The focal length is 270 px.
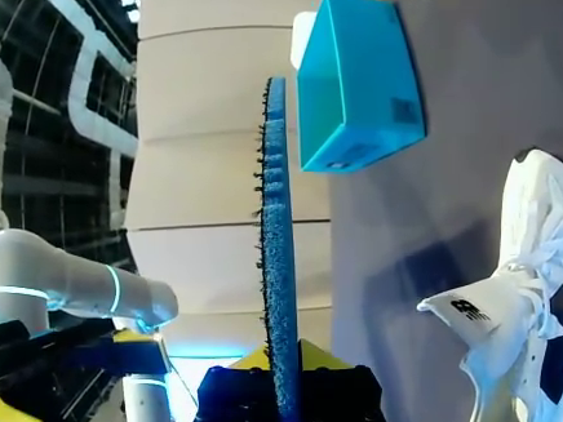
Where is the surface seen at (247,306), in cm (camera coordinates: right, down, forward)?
(-26.2, 71.4, 194.7)

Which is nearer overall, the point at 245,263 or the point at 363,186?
the point at 363,186

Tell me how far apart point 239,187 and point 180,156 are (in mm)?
492

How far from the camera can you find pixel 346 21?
1.226 ft

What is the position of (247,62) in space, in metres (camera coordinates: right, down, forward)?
(-0.245, -1.053, 1.708)

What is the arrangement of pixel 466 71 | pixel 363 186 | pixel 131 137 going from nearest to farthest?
pixel 466 71 → pixel 363 186 → pixel 131 137

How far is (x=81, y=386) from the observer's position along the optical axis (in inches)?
126.83

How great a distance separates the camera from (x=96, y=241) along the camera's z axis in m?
4.646

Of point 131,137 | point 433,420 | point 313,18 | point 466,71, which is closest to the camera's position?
point 466,71

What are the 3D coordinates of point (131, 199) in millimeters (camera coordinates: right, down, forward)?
(-1019, -102, 1648)

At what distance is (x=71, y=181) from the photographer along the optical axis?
12.714 feet

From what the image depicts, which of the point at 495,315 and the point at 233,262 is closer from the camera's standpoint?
the point at 495,315

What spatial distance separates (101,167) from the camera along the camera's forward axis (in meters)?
4.722

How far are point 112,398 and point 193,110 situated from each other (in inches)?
234.53

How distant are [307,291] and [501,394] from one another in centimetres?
177.4

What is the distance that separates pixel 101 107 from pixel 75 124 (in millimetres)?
855

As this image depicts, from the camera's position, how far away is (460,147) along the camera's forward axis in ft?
0.997

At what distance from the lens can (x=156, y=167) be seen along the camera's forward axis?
1.739m

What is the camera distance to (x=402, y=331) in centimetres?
45.0

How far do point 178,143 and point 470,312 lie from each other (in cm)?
196.3

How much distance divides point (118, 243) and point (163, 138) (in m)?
4.782

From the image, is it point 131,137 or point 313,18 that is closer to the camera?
point 313,18

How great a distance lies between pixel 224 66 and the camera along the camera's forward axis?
5.565ft
